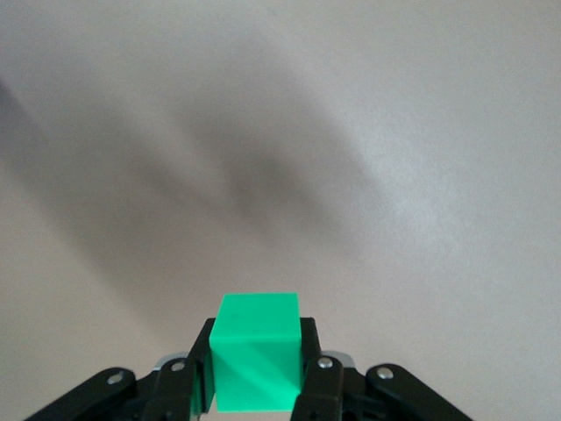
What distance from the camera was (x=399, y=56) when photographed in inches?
10.58

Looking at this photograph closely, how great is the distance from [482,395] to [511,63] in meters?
0.287

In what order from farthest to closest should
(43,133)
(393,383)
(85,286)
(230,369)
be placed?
(85,286) → (43,133) → (230,369) → (393,383)

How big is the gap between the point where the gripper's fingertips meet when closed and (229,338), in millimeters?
42

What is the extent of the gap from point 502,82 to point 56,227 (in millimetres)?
435

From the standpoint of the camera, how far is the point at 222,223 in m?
0.321

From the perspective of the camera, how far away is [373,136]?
0.930 feet

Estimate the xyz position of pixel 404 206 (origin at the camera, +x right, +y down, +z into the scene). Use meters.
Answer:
(0.104, -0.005, 0.290)

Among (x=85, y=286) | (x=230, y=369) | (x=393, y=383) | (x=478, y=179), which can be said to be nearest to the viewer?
(x=393, y=383)

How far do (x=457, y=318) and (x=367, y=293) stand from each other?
81mm

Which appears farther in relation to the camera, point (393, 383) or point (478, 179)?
point (478, 179)

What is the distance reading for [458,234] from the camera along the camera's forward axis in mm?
286

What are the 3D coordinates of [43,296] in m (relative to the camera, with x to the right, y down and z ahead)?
(-0.266, 0.094, 0.373)

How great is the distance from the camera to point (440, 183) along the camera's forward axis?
281mm

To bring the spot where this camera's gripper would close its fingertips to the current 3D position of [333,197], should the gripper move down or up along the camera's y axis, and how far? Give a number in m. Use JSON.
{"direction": "up", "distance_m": 0.072}

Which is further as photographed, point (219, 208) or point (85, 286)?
point (85, 286)

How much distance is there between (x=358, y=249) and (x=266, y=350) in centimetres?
19.5

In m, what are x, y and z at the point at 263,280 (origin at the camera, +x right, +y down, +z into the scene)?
(-0.018, 0.065, 0.325)

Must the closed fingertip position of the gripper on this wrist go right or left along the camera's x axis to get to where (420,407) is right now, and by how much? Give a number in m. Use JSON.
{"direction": "right", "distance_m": 0.048}

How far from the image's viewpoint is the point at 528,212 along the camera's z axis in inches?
10.78

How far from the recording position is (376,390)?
0.337ft

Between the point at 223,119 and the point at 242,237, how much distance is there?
0.109 meters

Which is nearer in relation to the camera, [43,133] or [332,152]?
[332,152]

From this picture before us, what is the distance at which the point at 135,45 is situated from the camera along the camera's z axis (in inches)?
11.96

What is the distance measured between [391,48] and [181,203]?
0.227m

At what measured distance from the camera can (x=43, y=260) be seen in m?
0.364

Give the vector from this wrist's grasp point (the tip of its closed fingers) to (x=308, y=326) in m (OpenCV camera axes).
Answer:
(0.022, -0.010, -0.016)
